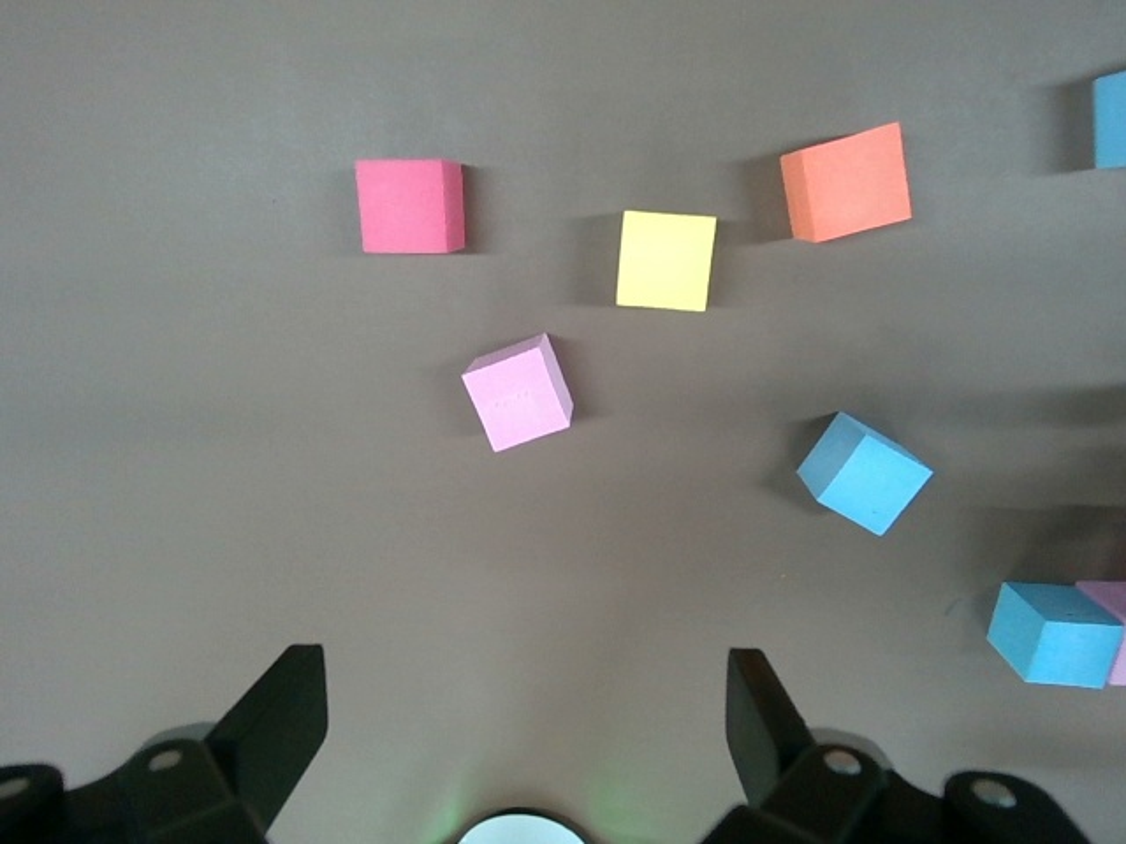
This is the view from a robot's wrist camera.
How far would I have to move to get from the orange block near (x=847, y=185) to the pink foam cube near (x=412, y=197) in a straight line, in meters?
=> Close to 0.283 meters.
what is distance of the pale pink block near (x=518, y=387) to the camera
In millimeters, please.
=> Estimated at 489 millimeters.
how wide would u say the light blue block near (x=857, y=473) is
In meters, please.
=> 0.079 meters wide.
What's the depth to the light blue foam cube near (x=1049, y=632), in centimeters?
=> About 53.1 centimeters.
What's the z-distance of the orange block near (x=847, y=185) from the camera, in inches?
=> Depth: 17.1 inches.
